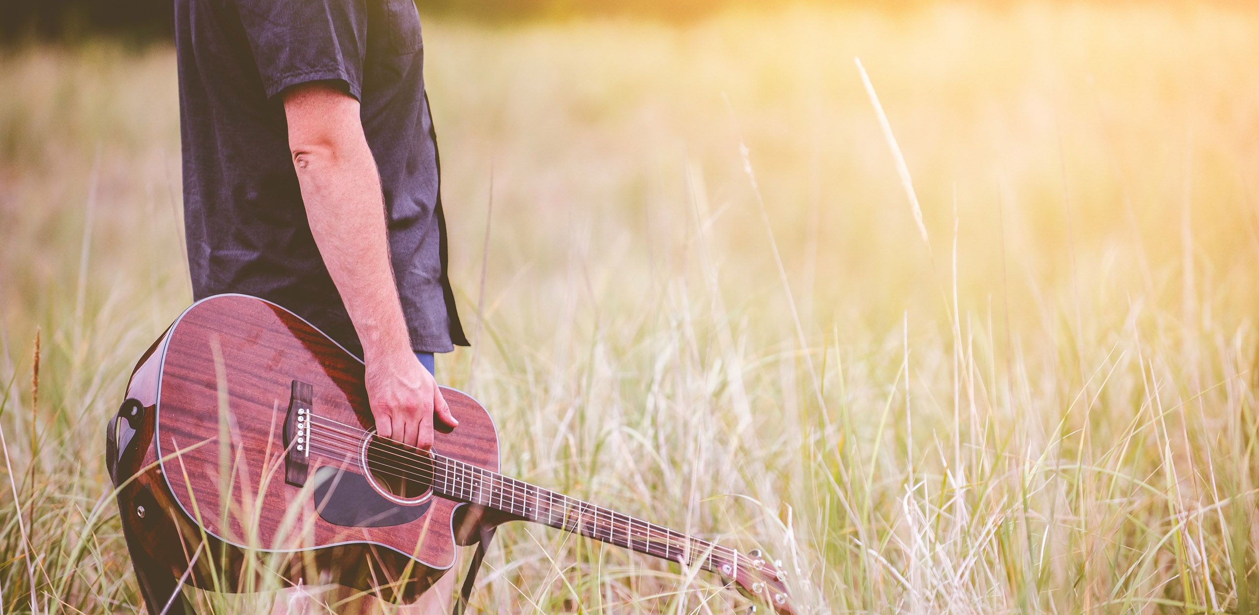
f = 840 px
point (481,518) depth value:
132.8 centimetres.
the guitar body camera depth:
113.3 centimetres.
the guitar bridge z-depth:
116.7 centimetres.
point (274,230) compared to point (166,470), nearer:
Point (166,470).
